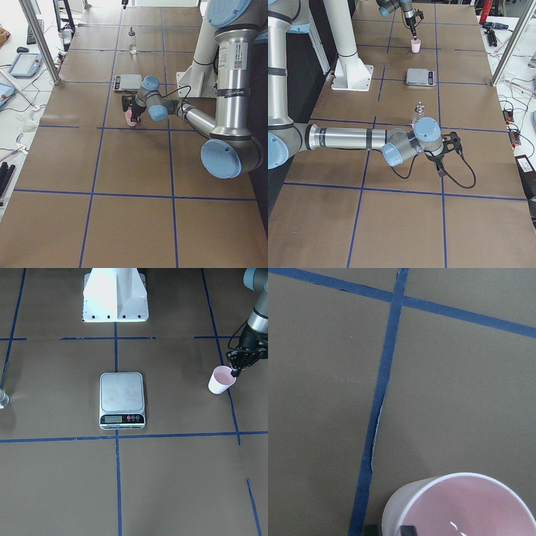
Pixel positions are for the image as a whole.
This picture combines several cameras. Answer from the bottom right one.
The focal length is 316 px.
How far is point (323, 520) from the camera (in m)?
0.223
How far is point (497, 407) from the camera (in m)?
0.263
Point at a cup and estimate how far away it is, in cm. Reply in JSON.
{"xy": [463, 509], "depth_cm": 22.7}
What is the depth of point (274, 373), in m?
0.244
